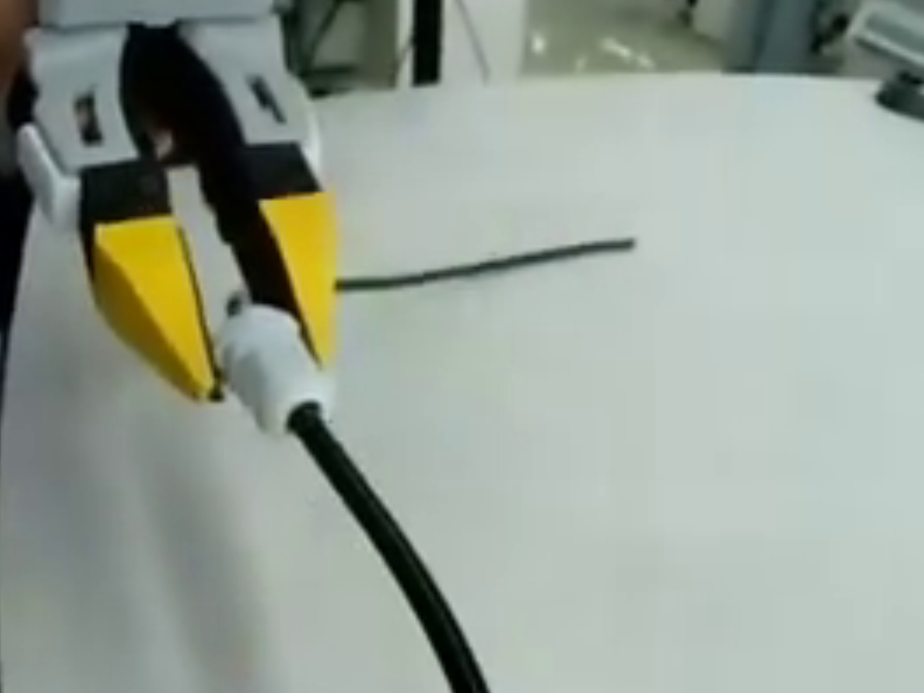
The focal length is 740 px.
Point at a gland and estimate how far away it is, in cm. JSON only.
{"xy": [260, 372], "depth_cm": 16.4}
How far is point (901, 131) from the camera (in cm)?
70.8
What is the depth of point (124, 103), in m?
0.189
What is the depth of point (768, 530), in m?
0.273
